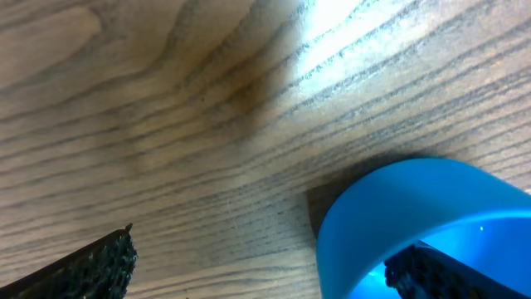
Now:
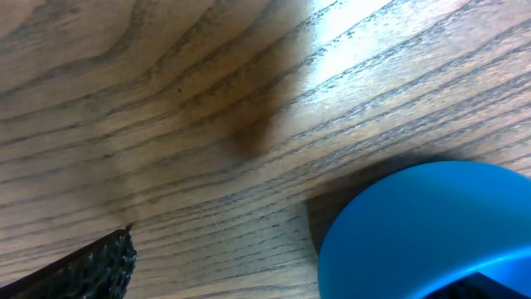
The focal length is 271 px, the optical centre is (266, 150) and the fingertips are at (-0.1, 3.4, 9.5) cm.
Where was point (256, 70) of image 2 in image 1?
[266, 83]
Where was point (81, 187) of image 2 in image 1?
[118, 179]
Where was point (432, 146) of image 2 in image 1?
[411, 145]
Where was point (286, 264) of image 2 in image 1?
[289, 247]
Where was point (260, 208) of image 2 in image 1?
[268, 197]
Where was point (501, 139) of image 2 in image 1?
[468, 140]
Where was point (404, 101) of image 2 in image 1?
[386, 108]
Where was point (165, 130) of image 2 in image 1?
[190, 132]
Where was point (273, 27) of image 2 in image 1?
[280, 50]
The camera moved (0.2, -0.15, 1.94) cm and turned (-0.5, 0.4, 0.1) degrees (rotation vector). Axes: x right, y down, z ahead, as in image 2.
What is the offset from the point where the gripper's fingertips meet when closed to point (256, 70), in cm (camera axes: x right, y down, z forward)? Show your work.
Match in image 1: (266, 83)
Lens distortion: small, but the parallax is too slight for a reliable depth
Depth by eye ≈ 8.2 cm
Right of the camera = (x - centre x) * depth / focal length = (256 - 266) * 8.2 / 271 = -0.3 cm
Down from the camera = (y - centre y) * depth / focal length = (70 - 150) * 8.2 / 271 = -2.4 cm
Offset = (right, down, depth) - fingertips = (-0.3, -2.4, 8.2) - (-0.1, 3.4, 9.5) = (-0.2, -5.8, -1.3) cm
Is that point where the fingertips would close? no
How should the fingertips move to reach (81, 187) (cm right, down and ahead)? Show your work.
Match in image 1: (118, 179)
Lens distortion: small
Corrected for the turn = (118, 179) rotated by (0.5, -0.4, -0.1) degrees = (116, 177)
Parallax in x = 116 - 81 = 35 px
Pixels from centre = 116 - 266 = -150 px
Depth = (focal length * move right - pixels from centre * move ahead) / parallax = (271 * 0.2 - (-150) * 1.94) / 35 = (54.2 - (-291)) / 35 = 345.2 / 35 = 9.9 cm
Right of the camera = (x - centre x) * depth / focal length = (81 - 266) * 9.9 / 271 = -6.8 cm
Down from the camera = (y - centre y) * depth / focal length = (187 - 150) * 9.9 / 271 = 1.4 cm
Offset = (right, down, depth) - fingertips = (-6.8, 1.4, 9.9) - (-0.1, 3.4, 9.5) = (-6.7, -2.0, 0.4) cm
Is that point where the fingertips would close? no
